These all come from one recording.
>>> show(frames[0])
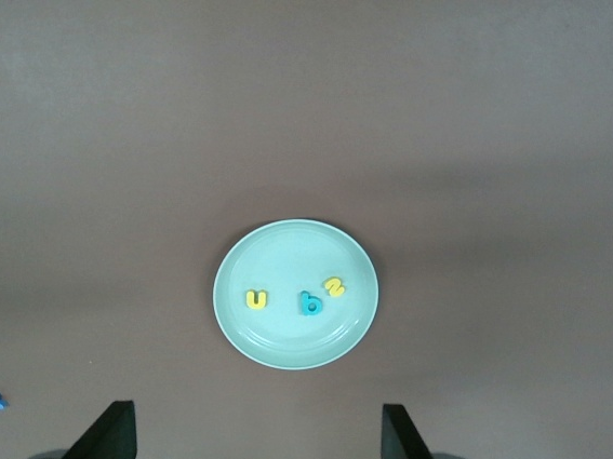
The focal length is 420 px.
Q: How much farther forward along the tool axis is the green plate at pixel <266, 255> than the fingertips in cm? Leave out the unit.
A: 34.4
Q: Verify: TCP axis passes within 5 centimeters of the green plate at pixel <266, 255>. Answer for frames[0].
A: Yes
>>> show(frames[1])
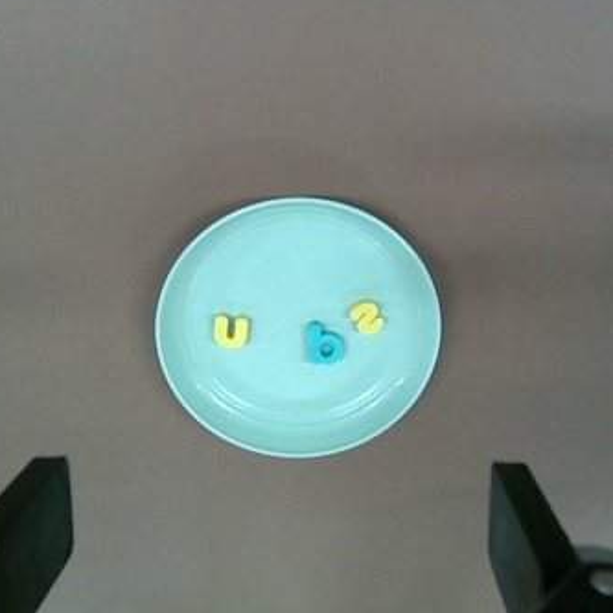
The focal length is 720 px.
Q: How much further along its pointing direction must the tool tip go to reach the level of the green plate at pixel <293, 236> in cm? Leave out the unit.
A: 33.5
